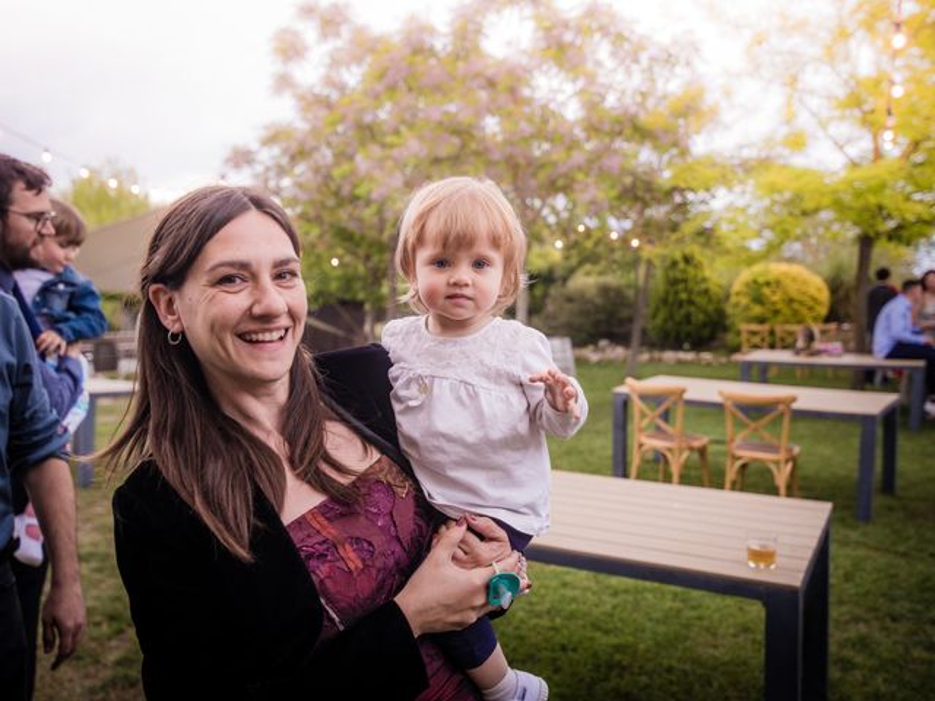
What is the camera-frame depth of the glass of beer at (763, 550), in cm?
255.7
